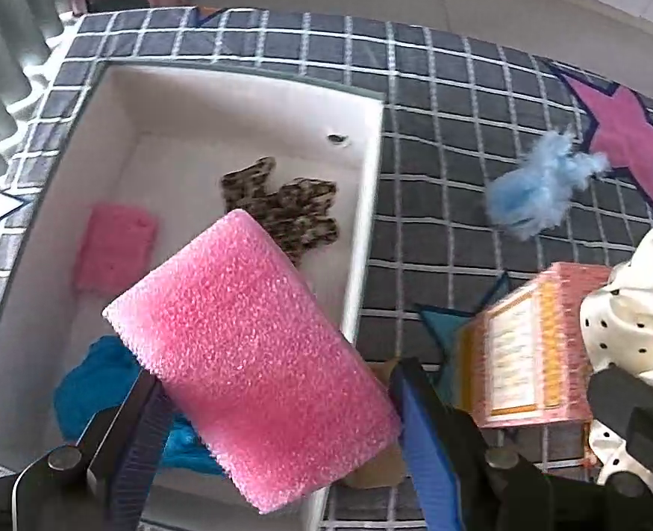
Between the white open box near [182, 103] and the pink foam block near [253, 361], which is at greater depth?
The white open box
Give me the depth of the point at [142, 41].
~39.7 centimeters
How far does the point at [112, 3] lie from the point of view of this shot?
~110.6 centimeters
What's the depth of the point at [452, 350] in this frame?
~33.0 centimeters
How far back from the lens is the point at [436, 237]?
~35.9 centimeters
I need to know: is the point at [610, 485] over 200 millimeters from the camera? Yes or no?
No
